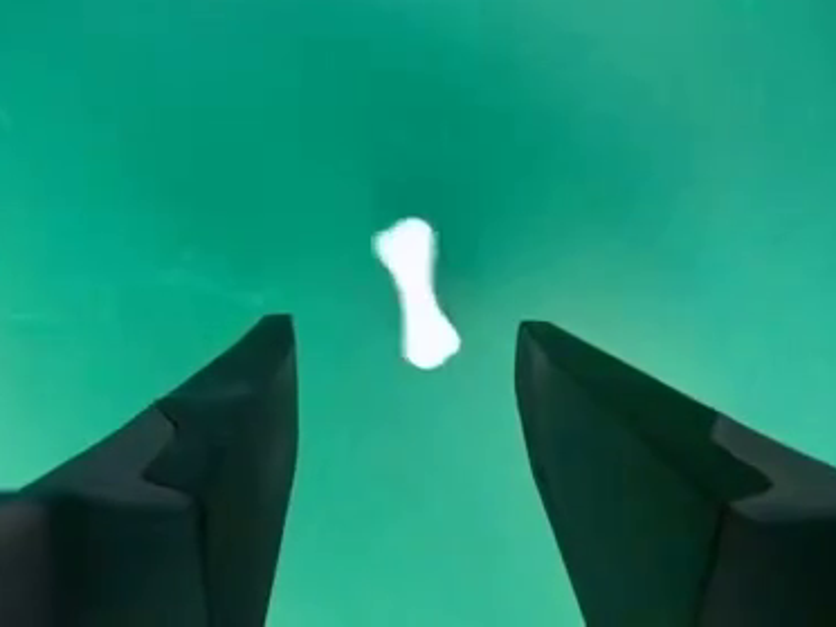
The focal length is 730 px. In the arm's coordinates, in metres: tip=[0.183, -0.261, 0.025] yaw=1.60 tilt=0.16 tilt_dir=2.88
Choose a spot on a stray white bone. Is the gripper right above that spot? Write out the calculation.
Stray white bone: at (414, 293)
Spot straight below the gripper: (393, 313)
Offset right in the image ≈ 0.003 m
Offset up in the image ≈ 0.004 m
Image right, in the arm's axes = (cos(yaw), sin(yaw)) = (cos(1.60), sin(1.60)) = (-0.029, 1.000)
Image up, in the arm's axes = (-sin(yaw), cos(yaw)) = (-1.000, -0.029)
Move = offset right × image right + offset up × image up = 0.003 × (-0.029, 1.000) + 0.004 × (-1.000, -0.029) = (-0.004, 0.003) m
New position = tip + move = (0.183, -0.261) + (-0.004, 0.003) = (0.179, -0.258) m
Length of the move = √((-0.004)² + 0.003²) = 0.005 m
Lined up (within 0.02 m)? 0.005 < 0.02, so yes
